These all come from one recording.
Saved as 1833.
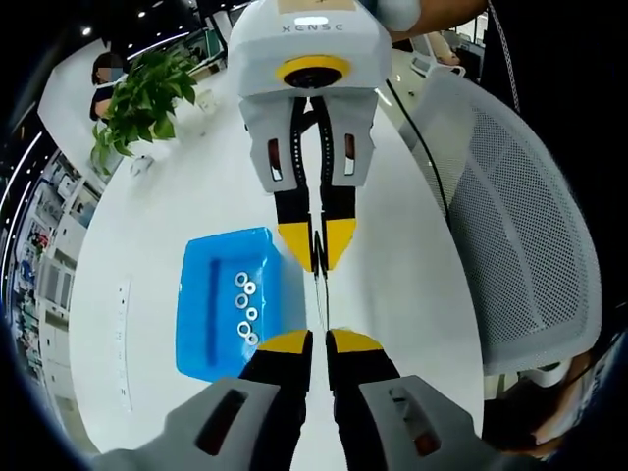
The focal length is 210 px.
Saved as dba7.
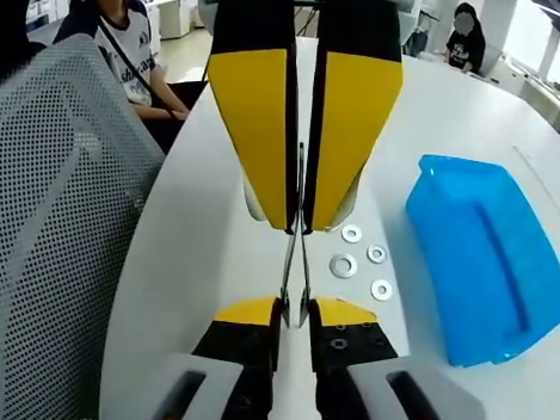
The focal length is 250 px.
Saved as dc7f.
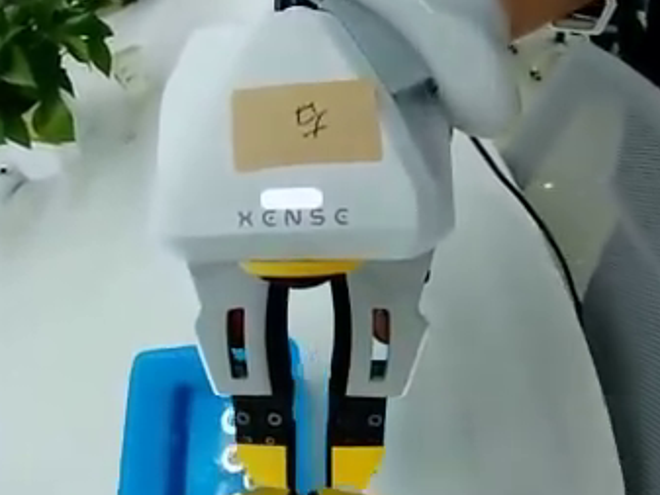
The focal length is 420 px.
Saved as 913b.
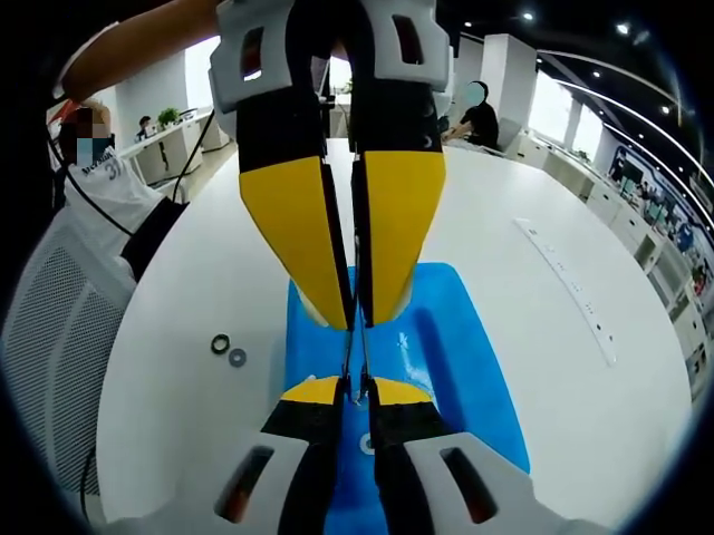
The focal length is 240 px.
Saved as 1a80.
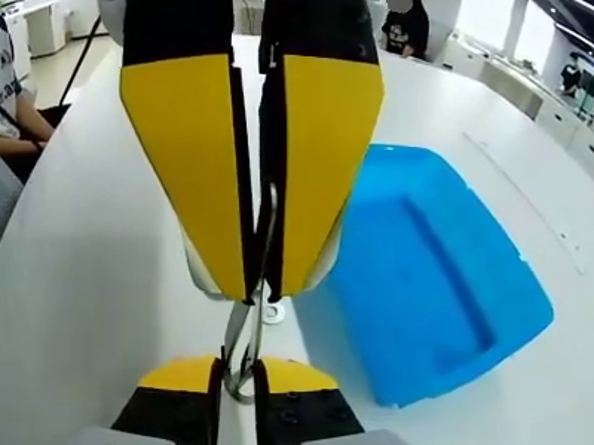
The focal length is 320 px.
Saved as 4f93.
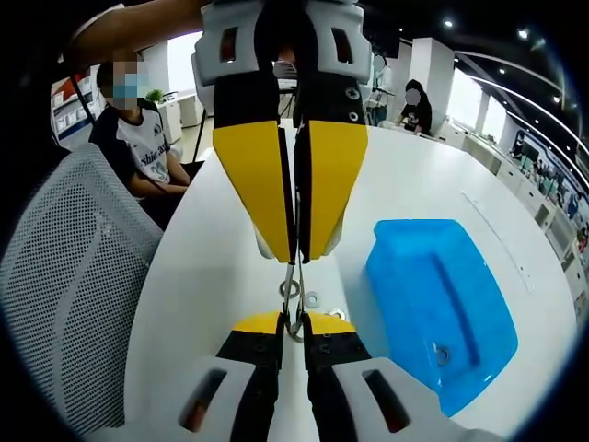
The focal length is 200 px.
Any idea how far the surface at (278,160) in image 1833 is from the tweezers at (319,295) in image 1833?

15.8 cm

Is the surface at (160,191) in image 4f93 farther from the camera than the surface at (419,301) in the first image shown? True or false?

true

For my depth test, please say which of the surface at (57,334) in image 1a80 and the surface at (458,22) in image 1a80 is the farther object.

the surface at (458,22) in image 1a80

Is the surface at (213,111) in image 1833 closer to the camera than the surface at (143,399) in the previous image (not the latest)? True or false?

false

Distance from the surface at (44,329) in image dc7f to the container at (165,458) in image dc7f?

22.6 cm

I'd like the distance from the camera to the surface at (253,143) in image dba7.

6.0 cm

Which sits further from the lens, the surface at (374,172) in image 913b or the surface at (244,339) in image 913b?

the surface at (244,339) in image 913b

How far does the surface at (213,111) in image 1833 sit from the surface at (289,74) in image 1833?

72.0 cm

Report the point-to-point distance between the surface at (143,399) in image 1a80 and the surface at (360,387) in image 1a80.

11.7 cm

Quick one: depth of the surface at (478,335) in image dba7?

12.9 cm

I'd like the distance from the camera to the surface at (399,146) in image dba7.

27.1 cm

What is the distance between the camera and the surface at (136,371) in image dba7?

11.4 cm

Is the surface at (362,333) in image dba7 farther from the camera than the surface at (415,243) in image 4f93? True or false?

false

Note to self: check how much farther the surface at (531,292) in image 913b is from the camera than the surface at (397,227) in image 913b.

17.2 cm

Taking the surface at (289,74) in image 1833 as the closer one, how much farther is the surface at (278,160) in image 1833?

6.6 cm

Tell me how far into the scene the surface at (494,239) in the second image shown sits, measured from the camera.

18.3 cm

